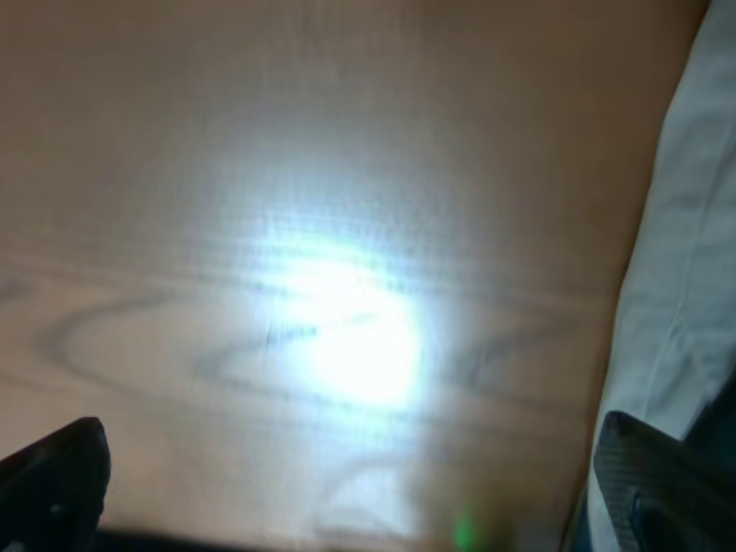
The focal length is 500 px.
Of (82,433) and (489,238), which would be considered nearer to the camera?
(82,433)

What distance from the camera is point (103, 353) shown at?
28.0 centimetres

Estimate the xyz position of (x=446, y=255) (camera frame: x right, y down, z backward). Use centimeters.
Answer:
(3.6, -0.9, -22.9)

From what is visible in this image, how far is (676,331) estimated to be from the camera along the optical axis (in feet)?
0.672

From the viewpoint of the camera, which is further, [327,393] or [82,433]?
[327,393]

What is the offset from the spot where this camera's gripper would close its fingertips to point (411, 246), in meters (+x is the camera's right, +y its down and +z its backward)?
(0.024, -0.048, -0.134)

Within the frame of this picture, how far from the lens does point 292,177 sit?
22.1cm

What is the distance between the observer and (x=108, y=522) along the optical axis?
35.3 cm

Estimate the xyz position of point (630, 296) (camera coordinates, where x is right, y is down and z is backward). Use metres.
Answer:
(0.110, 0.009, -0.211)

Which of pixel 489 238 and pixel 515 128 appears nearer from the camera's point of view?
pixel 515 128

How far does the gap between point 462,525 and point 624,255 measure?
0.192 metres

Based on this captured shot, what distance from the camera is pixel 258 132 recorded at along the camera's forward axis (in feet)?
0.700

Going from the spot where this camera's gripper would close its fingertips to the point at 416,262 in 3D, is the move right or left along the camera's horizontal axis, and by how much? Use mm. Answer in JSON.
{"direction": "right", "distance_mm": 26}

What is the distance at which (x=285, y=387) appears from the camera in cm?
27.5

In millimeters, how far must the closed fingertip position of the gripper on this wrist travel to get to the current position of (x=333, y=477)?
226

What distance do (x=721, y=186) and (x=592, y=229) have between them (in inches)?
1.85

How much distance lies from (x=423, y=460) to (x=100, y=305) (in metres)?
0.201

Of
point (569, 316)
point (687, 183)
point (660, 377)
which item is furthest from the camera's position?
point (569, 316)

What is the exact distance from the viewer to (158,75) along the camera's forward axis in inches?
8.16

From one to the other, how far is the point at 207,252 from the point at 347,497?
17.7 cm

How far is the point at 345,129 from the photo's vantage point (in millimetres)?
209

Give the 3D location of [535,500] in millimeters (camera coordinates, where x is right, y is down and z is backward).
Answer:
(97, 130, -290)

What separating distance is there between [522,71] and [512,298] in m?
0.099

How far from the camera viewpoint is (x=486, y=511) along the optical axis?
0.982 ft

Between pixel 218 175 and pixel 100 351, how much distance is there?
5.38 inches

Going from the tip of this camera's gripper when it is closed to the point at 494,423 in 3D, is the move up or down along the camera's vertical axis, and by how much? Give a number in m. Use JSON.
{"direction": "down", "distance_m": 0.045}

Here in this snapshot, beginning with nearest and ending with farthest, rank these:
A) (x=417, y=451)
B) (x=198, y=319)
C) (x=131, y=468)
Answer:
1. (x=198, y=319)
2. (x=417, y=451)
3. (x=131, y=468)
